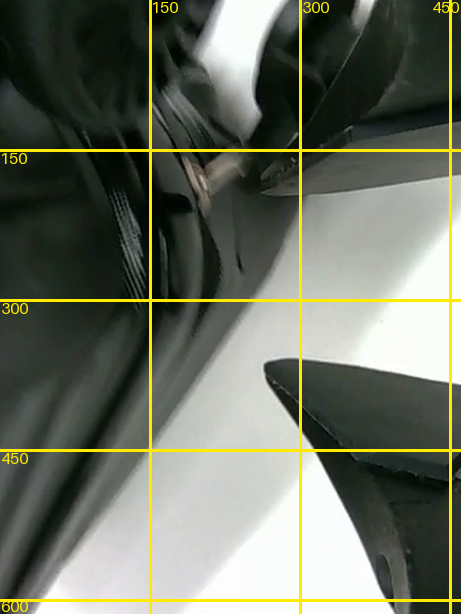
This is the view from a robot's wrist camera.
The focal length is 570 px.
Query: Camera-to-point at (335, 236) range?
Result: around 0.258 meters
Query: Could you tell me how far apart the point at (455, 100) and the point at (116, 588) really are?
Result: around 0.415 meters
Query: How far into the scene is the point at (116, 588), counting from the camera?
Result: around 0.402 meters
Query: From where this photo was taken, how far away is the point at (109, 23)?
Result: around 0.075 meters
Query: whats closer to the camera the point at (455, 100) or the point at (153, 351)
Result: the point at (455, 100)
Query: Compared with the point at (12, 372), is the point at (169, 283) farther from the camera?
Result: yes
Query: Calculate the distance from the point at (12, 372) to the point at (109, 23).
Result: around 0.060 meters
